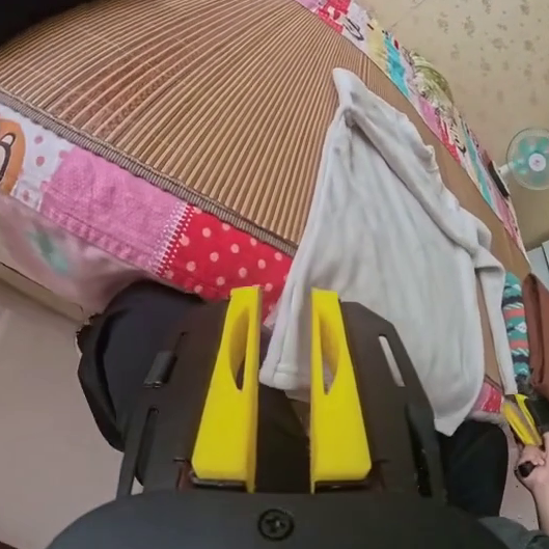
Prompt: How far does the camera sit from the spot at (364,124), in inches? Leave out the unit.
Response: 18.2

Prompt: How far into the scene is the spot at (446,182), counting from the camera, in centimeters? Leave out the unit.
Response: 76.5

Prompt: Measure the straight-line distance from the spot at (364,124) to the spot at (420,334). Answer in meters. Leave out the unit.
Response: 0.364

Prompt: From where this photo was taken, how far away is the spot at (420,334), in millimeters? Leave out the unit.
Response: 407

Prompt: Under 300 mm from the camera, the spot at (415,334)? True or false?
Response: false

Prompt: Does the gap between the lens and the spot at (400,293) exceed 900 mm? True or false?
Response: false

